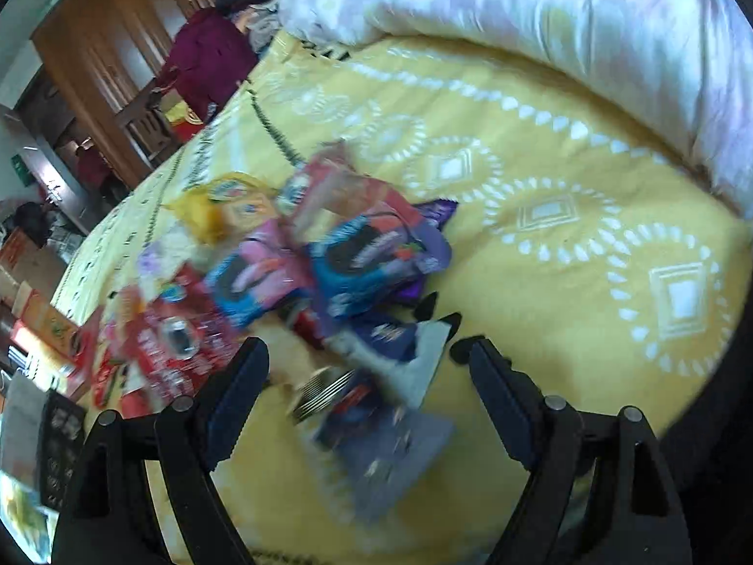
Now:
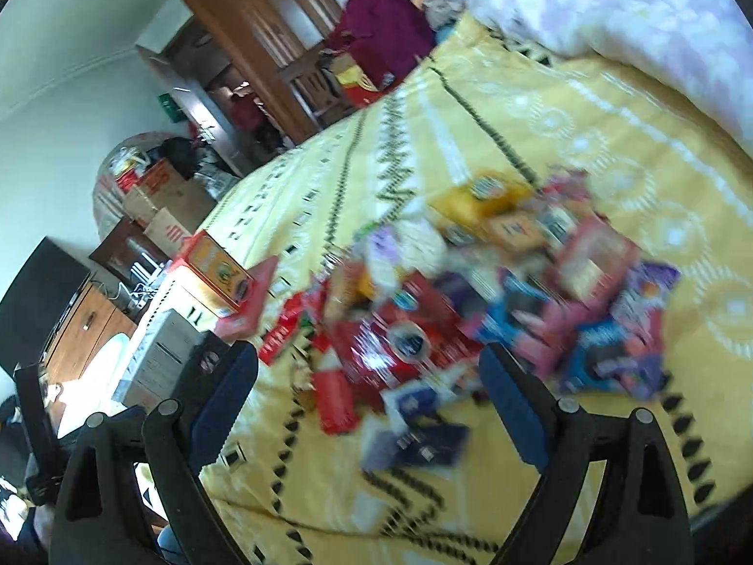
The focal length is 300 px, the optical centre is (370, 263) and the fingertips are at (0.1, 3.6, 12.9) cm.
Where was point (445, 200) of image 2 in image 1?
[183, 206]
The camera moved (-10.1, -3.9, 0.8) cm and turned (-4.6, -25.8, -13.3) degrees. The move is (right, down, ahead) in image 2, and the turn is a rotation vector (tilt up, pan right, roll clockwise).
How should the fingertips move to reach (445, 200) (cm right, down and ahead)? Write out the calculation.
Match in image 1: (183, 206)
Lens distortion: too large to triangulate
Depth ≈ 27.2 cm
Right of the camera ≈ 7.1 cm
Down from the camera ≈ -5.9 cm
Offset = (right, down, depth) - fingertips = (7.1, -5.9, 27.2) - (0.1, 3.6, 12.9) = (7.0, -9.5, 14.3) cm
Between the fingers? no
